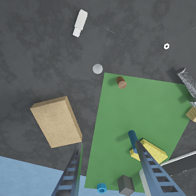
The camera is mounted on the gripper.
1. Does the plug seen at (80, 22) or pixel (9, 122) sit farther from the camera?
pixel (9, 122)
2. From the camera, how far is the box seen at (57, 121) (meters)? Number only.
0.350
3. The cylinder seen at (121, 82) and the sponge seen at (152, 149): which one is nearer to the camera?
cylinder
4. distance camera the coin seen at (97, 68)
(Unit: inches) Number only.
12.5
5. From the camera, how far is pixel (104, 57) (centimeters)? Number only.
30.8
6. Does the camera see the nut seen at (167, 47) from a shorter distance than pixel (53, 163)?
yes
